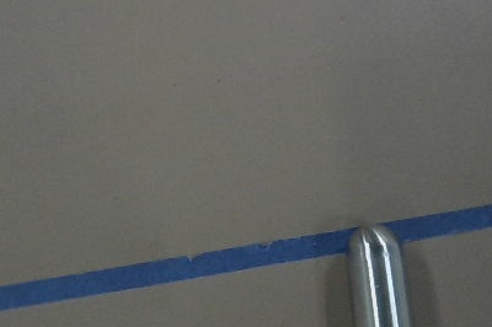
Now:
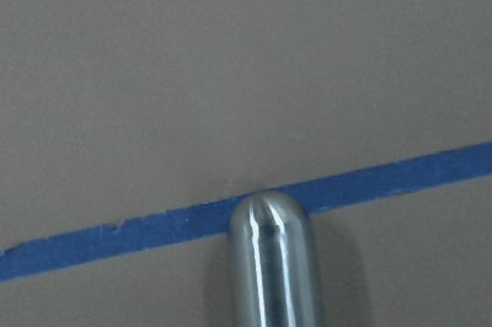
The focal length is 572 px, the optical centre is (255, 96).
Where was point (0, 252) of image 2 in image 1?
[189, 259]
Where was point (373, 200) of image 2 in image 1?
[440, 236]
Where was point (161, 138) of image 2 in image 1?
[297, 186]
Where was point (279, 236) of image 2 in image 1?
[384, 254]
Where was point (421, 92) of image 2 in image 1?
[472, 164]
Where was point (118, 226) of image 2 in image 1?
[268, 245]
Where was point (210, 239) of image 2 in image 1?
[330, 257]
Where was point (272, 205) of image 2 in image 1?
[377, 233]
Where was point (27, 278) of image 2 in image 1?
[206, 278]
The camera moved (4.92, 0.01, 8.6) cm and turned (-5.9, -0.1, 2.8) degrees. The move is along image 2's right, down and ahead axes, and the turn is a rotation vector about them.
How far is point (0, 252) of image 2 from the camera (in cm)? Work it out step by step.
Same point in image 1: (189, 259)
Lens distortion: small
Without the rotation = (189, 259) rotated by (5.9, 0.1, -2.8) degrees = (198, 200)
Disparity in x = 198 - 0 = 198 px
Pixels from centre = 198 - 255 = -57 px
Depth = (focal length * move right - pixels from centre * move ahead) / disparity = (572 * 4.92 - (-57) * 8.6) / 198 = (2814.24 - (-490.2)) / 198 = 3304.44 / 198 = 16.7 cm
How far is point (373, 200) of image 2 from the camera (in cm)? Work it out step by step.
Same point in image 1: (440, 236)
Lens distortion: small
Without the rotation = (440, 236) rotated by (5.9, 0.1, -2.8) degrees = (443, 166)
Disparity in x = 443 - 373 = 70 px
Pixels from centre = 443 - 255 = 188 px
Depth = (focal length * move right - pixels from centre * move ahead) / disparity = (572 * 4.92 - 188 * 8.6) / 70 = (2814.24 - 1616.8) / 70 = 1197.44 / 70 = 17.1 cm
